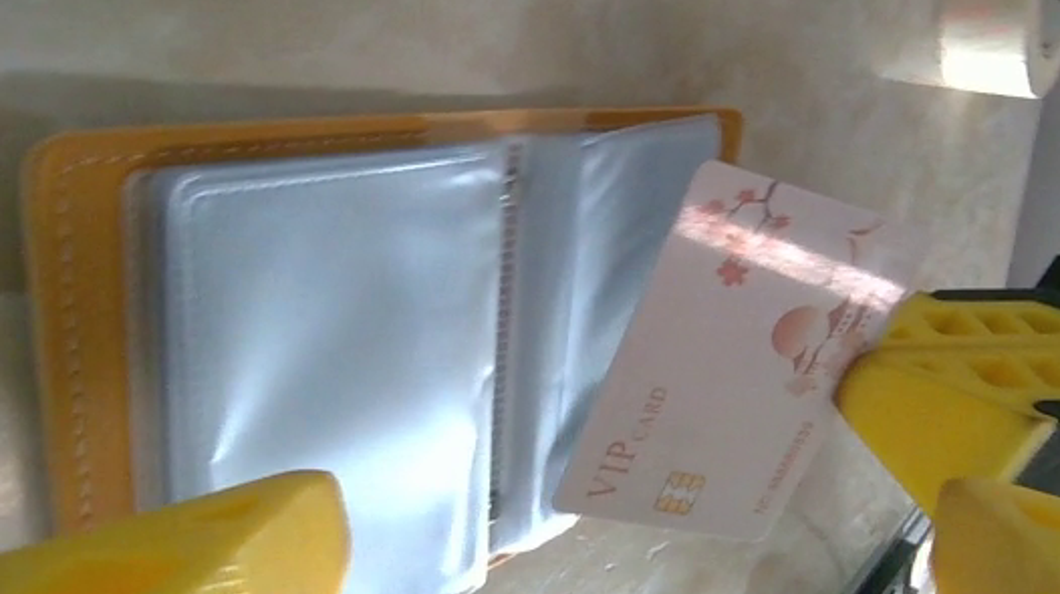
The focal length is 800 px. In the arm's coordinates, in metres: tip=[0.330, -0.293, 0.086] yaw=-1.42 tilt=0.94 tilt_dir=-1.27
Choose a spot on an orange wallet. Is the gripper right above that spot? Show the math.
Orange wallet: pixel (81, 323)
Where the gripper would land: (337, 366)
Error right in the image ≈ -0.032 m
Error up in the image ≈ 0.020 m
Image right, in the arm's axes = (cos(yaw), sin(yaw)) = (cos(-1.42), sin(-1.42)) = (0.150, -0.989)
Image up, in the arm's axes = (-sin(yaw), cos(yaw)) = (0.989, 0.150)
Move = error right * image right + error up * image up = -0.032 * (0.150, -0.989) + 0.020 * (0.989, 0.150) = (0.015, 0.035) m
New position = tip + move = (0.330, -0.293) + (0.015, 0.035) = (0.345, -0.258) m
Length of the move = sqrt(0.015^2 + 0.035^2) = 0.038 m
Lined up (within 0.02 m)? 0.038 >= 0.02, so no
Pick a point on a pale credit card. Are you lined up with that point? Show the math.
Pale credit card: pixel (736, 343)
Where the gripper would land: (337, 366)
Error right in the image ≈ 0.066 m
Error up in the image ≈ -0.011 m (measured in the arm's xy plane; from this camera angle, the point appears above the landing spot)
Image right, in the arm's axes = (cos(yaw), sin(yaw)) = (cos(-1.42), sin(-1.42)) = (0.150, -0.989)
Image up, in the arm's axes = (-sin(yaw), cos(yaw)) = (0.989, 0.150)
Move = error right * image right + error up * image up = 0.066 * (0.150, -0.989) + (-0.011) * (0.989, 0.150) = (-0.001, -0.067) m
New position = tip + move = (0.330, -0.293) + (-0.001, -0.067) = (0.329, -0.360) m
Length of the move = sqrt((-0.001)^2 + (-0.067)^2) = 0.067 m
Lined up (within 0.02 m)? 0.067 >= 0.02, so no
